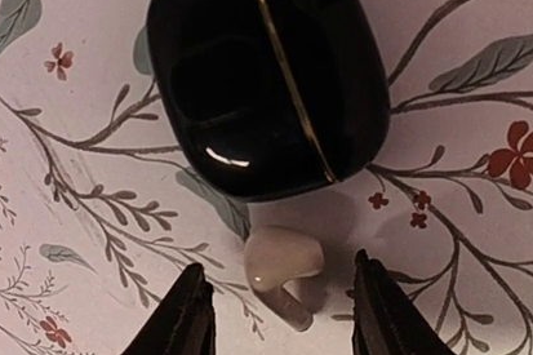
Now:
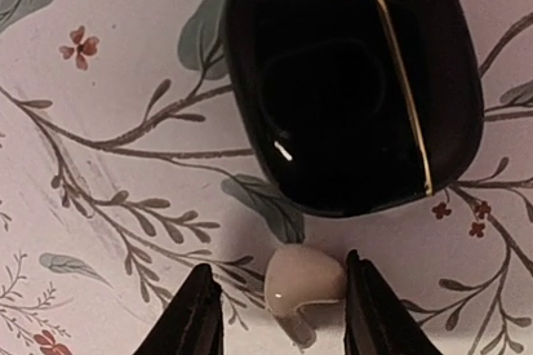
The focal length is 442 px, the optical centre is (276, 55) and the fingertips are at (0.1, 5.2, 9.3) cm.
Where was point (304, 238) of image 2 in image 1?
[250, 224]
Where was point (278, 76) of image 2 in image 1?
[183, 74]
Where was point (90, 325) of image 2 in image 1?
[83, 310]
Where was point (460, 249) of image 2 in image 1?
[402, 240]
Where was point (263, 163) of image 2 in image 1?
[186, 153]
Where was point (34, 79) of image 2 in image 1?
[27, 91]
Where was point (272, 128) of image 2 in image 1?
[183, 120]
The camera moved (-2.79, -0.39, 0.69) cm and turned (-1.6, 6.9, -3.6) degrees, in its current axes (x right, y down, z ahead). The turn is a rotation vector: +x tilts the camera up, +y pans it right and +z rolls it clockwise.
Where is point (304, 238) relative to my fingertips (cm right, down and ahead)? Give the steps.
Same point in image 1: (250, 224)
Lens distortion: large, but it mostly cancels out here
Corrected for the turn = (250, 224) rotated by (1.6, -6.9, 3.6) degrees = (186, 209)
Shift in x = 186 − 304 = -118 px
Pixels from centre = 186 − 276 = -90 px
Depth = (focal length × move right − pixels from centre × move ahead) / shift = (442 × (-2.79) − (-90) × 0.69) / (-118) = (-1233.18 − (-62.1)) / (-118) = -1171.08 / (-118) = 9.9 cm
Right of the camera ≈ 0.7 cm
Down from the camera ≈ 4.4 cm
Offset = (right, down, depth) − fingertips = (0.7, 4.4, 9.9) − (0.1, 5.2, 9.3) = (0.6, -0.8, 0.6) cm
Would closing now pinch that exact spot? maybe
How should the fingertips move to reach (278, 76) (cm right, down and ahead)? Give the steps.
Same point in image 1: (183, 74)
Lens distortion: small
Corrected for the turn = (183, 74) rotated by (1.6, -6.9, 3.6) degrees = (125, 54)
Shift in x = 125 − 278 = -153 px
Pixels from centre = 125 − 276 = -151 px
Depth = (focal length × move right − pixels from centre × move ahead) / shift = (442 × (-2.79) − (-151) × 0.69) / (-153) = (-1233.18 − (-104.19)) / (-153) = -1128.99 / (-153) = 7.4 cm
Right of the camera = (x − centre x) × depth / focal length = (278 − 276) × 7.4 / 442 = 0.0 cm
Down from the camera = (y − centre y) × depth / focal length = (76 − 55) × 7.4 / 442 = 0.4 cm
Offset = (right, down, depth) − fingertips = (0.0, 0.4, 7.4) − (0.1, 5.2, 9.3) = (-0.1, -4.8, -1.9) cm
Would closing now pinch that exact spot? no
